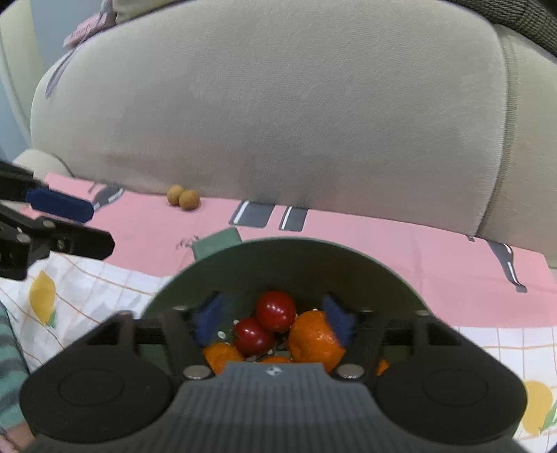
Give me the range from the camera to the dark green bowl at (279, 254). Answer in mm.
168 mm
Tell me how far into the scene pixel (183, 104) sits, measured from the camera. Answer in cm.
27.6 cm
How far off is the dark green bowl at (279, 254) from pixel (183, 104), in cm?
23.3 cm
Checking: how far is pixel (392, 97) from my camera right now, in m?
0.213 m
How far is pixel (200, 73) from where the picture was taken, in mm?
253 mm
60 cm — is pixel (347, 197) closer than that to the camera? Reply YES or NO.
YES
